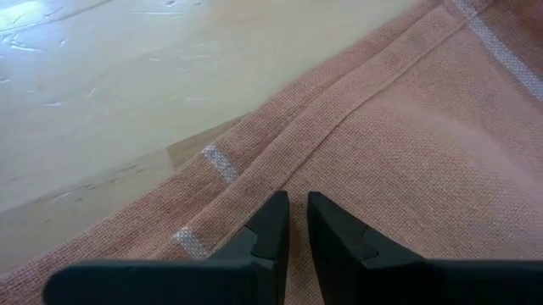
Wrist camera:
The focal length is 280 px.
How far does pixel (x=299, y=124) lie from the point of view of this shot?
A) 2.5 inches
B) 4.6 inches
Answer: B
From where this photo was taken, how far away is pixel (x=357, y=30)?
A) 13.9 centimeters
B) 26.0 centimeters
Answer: A
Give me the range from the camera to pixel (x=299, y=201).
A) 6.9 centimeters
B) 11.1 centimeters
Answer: B
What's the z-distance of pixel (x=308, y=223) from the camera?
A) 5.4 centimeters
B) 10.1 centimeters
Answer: B
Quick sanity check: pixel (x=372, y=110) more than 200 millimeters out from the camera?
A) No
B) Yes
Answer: A
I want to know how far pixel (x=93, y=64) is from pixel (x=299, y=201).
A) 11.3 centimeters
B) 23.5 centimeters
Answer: A
